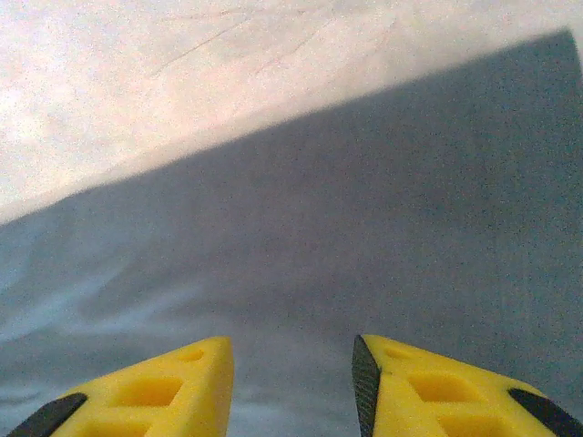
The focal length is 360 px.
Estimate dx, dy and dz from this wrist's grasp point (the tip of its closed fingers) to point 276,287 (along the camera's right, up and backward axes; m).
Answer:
(-0.006, 0.007, -0.056)

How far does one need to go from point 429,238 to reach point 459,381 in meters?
0.061

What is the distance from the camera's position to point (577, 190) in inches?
4.00

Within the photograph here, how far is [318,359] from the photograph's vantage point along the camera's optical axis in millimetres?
155

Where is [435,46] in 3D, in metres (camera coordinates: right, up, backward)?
(0.042, 0.049, -0.101)

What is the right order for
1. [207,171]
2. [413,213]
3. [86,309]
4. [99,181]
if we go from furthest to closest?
[86,309]
[99,181]
[207,171]
[413,213]

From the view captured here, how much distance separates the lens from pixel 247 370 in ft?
0.563

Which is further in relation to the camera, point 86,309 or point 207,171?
point 86,309

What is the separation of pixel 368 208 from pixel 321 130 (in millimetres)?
31

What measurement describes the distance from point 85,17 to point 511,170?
0.159 meters

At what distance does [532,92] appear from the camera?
0.097 m

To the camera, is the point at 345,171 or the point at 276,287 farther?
the point at 276,287

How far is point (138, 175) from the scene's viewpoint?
0.501 feet

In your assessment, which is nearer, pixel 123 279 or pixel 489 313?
pixel 489 313

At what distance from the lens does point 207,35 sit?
0.122 m

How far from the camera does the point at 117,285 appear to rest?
0.181m

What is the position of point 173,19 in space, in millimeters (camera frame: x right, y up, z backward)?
(-40, 70, -124)

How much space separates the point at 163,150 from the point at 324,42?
75 millimetres

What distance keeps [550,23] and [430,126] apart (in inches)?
1.45

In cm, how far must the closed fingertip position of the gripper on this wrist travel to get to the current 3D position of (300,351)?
6.8

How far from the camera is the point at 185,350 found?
81 millimetres

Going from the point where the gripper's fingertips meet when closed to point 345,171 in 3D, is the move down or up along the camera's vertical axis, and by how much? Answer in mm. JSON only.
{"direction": "up", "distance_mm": 51}

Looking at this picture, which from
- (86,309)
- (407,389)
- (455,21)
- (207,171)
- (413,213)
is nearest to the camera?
(407,389)

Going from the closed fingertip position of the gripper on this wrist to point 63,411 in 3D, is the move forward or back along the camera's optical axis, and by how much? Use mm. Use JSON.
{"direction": "back", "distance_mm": 35}

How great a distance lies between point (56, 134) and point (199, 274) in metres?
0.091

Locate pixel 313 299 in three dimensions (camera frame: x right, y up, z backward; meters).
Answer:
(0.011, -0.032, -0.145)

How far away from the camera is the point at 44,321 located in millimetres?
214
